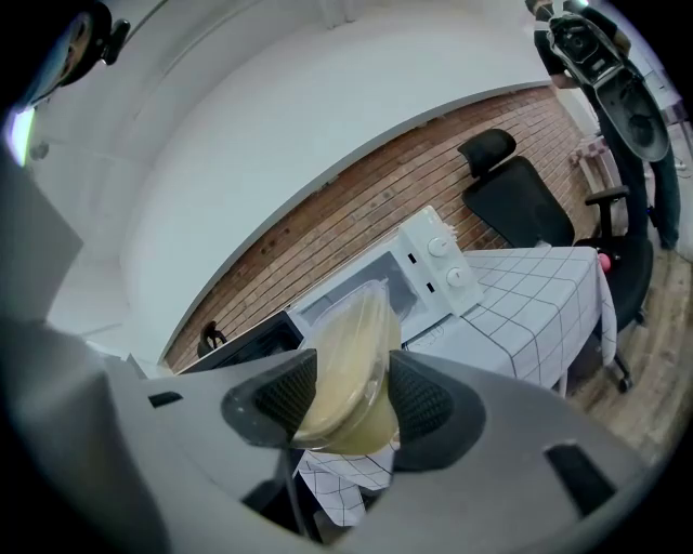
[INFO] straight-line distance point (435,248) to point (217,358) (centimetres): 44
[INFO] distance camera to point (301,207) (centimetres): 84
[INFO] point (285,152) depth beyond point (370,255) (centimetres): 31
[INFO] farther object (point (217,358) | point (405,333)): point (405,333)
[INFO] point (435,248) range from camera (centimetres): 30
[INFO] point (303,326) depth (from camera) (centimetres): 41
